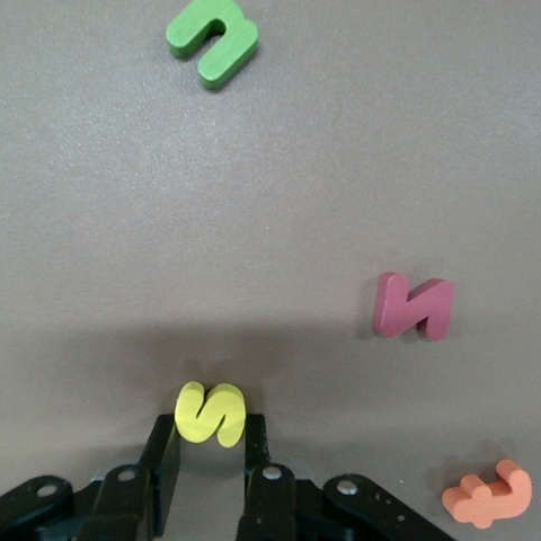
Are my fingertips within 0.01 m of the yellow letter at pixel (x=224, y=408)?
no

